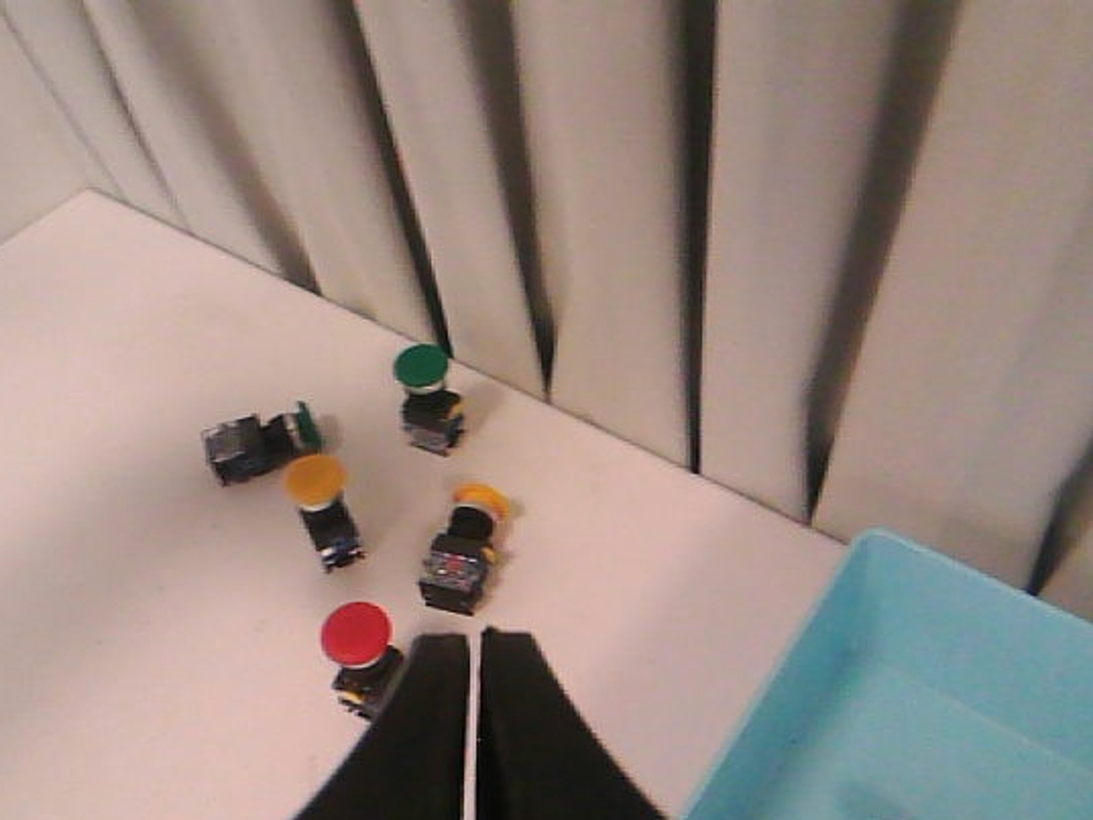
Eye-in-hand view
1. How wide do my fingers need to spread to hold the yellow button at column 316, row 477?
38mm.
2. From this photo, how wide is the red button at column 357, row 629?
36mm.
